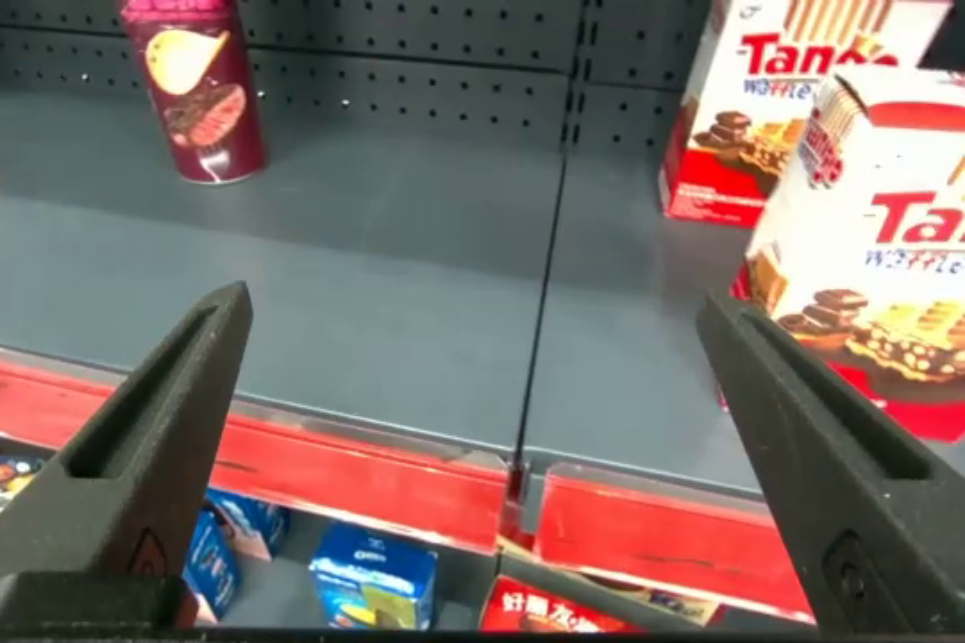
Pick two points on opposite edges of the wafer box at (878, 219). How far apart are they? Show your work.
Real span ≈ 12.5 cm
Edges: (878, 66), (878, 393)
Span in the image = 393 − 66 = 327 px
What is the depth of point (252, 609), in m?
0.591
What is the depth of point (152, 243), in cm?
35.8
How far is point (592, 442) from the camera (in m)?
0.249
